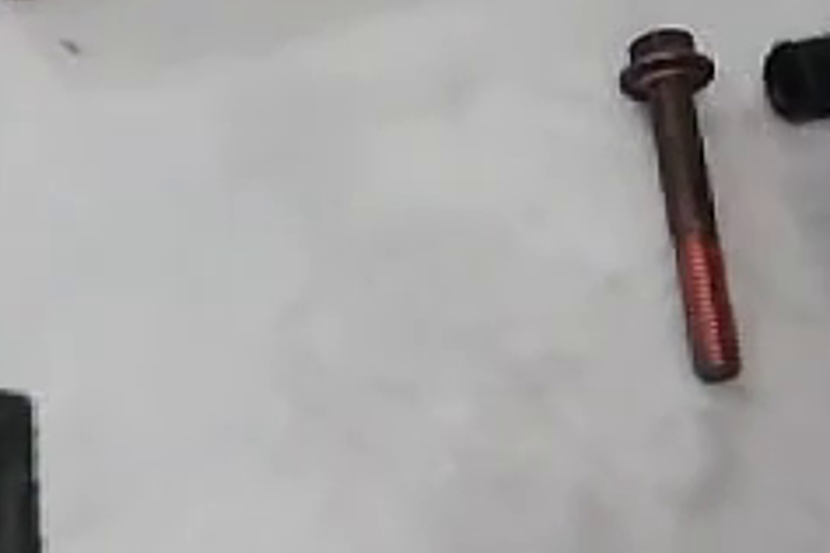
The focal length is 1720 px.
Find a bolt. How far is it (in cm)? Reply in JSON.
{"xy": [663, 75], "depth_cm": 35.7}
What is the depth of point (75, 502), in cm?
29.3
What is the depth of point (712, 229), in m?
0.345
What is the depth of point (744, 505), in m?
0.323
